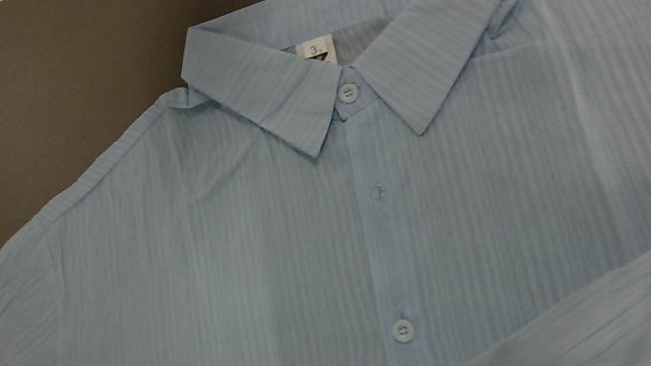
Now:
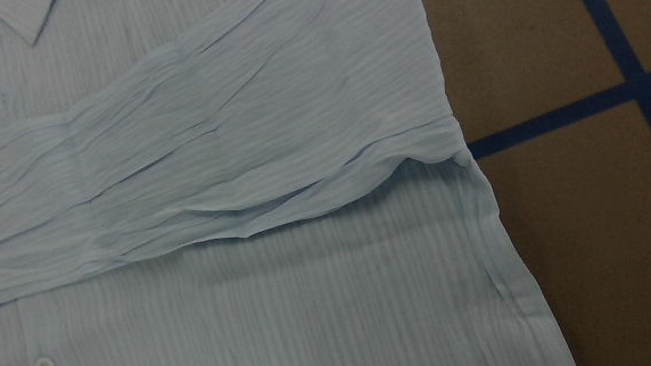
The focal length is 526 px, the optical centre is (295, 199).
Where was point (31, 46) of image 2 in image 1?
[417, 135]
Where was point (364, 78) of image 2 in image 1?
out of view
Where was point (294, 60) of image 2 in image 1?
out of view
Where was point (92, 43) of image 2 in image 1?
[509, 150]
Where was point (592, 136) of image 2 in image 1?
out of view
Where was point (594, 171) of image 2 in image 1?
out of view
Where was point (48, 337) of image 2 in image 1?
out of view
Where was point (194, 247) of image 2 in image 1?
out of view
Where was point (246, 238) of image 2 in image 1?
out of view
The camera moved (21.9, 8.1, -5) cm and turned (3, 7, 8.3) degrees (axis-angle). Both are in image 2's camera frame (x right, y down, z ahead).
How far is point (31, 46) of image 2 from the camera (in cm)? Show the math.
Same point in image 1: (417, 135)
Lens distortion: small
Corrected for the turn = (417, 135) rotated by (-3, -7, -8.3) degrees = (342, 152)
Parallax in x = 342 - 31 = 311 px
Pixels from centre = 342 - 295 = 47 px
Depth = (focal length * move right - pixels from centre * move ahead) / parallax = (526 * 21.9 - 47 * (-5)) / 311 = (11519.4 - (-235)) / 311 = 11754.4 / 311 = 37.8 cm
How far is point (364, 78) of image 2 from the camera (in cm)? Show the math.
Same point in image 1: out of view, so can't triangulate
Depth: about 29.3 cm
